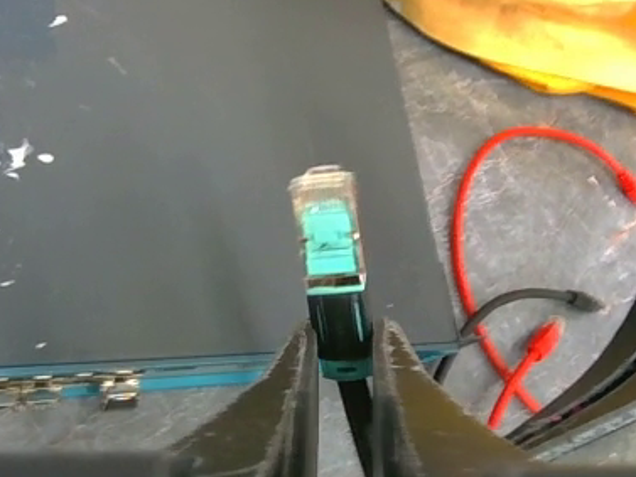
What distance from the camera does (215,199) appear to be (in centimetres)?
28.3

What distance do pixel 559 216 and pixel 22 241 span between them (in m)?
0.36

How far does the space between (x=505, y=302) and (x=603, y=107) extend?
25.6 cm

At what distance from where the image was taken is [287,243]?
0.29 meters

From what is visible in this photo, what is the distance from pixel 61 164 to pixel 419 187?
6.90 inches

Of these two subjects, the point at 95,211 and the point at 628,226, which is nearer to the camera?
the point at 95,211

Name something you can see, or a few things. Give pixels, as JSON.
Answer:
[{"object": "clear plug", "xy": [329, 238]}]

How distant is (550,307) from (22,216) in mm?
323

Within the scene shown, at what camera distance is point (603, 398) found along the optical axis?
0.16 meters

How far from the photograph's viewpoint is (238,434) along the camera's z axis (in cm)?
8.5

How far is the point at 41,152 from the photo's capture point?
25.4 centimetres

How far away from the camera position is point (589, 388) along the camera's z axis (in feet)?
0.55

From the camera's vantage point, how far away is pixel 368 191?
327 mm

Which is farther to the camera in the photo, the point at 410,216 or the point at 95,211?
the point at 410,216

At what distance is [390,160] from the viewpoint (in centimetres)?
34.3

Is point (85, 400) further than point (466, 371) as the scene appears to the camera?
No

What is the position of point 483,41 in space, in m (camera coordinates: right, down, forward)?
(0.116, -0.138, 0.458)

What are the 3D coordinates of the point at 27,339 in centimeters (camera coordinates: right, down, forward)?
(-9.7, 3.4, 22.6)
